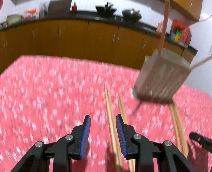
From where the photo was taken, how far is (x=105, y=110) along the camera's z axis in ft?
0.753

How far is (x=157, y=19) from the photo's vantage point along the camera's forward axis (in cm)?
149.8

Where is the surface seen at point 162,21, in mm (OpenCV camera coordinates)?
(1127, -1300, 1514)

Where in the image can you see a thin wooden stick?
(207, 59)

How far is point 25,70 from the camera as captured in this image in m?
0.277

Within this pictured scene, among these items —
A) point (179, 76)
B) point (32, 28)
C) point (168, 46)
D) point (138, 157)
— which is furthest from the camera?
point (168, 46)

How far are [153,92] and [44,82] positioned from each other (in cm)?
30.5

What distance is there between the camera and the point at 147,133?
7.76 inches

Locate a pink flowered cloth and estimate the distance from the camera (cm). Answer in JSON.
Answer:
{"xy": [37, 91], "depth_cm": 22.3}

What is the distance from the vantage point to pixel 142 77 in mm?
252

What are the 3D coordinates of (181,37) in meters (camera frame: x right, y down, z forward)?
(1.421, -0.944, 1.399)

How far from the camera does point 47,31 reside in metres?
1.071

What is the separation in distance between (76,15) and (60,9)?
46.2cm

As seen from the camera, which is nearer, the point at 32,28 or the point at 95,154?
the point at 95,154

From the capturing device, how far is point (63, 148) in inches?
2.37

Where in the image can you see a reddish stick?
[164, 25]

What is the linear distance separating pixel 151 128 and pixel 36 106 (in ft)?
0.886

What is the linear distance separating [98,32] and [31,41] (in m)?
0.980

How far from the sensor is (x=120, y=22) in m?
1.109

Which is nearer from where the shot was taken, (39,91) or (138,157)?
(138,157)
